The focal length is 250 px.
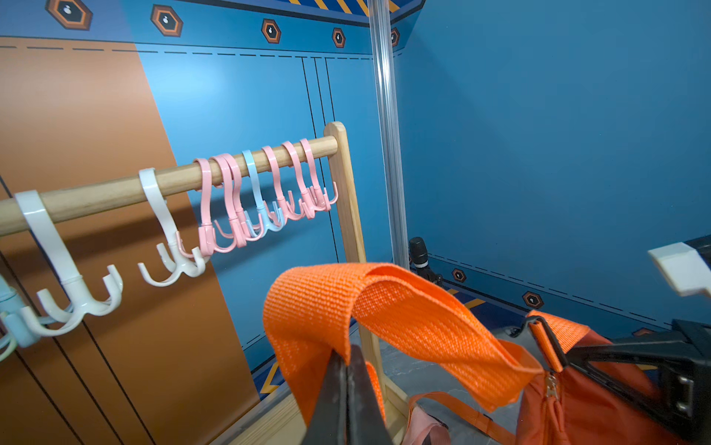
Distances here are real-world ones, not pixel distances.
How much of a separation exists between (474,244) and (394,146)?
1.221 ft

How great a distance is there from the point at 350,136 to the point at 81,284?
622 millimetres

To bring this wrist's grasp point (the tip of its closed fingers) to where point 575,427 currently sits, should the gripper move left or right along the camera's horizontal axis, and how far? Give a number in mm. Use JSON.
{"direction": "right", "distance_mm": 213}

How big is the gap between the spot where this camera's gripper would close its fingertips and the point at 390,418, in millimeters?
580

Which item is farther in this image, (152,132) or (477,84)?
(477,84)

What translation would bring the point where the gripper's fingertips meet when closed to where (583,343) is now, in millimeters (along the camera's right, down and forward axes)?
(222, 60, 140)

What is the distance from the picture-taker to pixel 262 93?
54.8cm

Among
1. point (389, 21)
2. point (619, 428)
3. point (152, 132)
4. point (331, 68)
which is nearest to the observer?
point (619, 428)

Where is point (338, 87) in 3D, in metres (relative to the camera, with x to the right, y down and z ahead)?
(-0.026, -0.334, 0.677)

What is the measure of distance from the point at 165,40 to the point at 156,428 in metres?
0.694

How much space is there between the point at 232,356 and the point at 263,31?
26.93 inches

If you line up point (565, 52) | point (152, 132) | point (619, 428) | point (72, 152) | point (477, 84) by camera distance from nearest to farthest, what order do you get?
point (619, 428) → point (72, 152) → point (152, 132) → point (565, 52) → point (477, 84)

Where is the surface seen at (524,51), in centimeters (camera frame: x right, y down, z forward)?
(36.4, -32.3, 51.2)

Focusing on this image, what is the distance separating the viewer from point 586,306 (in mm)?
569

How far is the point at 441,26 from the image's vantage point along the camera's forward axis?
0.614 meters

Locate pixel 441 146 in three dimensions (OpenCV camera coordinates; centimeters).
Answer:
(26.7, -19.2, 70.9)

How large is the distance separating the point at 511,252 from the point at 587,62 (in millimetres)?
403

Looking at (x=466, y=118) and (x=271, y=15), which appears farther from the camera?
(x=466, y=118)

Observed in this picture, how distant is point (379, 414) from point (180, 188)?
31.1cm

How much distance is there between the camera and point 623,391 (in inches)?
8.52

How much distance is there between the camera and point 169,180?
276 mm

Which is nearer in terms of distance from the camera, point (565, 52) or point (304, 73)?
point (565, 52)

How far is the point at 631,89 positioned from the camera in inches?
16.72

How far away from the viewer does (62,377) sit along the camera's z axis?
1.315 ft

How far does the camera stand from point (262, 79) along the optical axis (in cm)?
54.4

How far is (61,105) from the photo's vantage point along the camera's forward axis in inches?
14.21

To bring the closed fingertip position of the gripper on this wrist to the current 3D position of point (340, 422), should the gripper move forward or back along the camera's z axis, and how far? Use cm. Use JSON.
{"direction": "back", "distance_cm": 3.4}
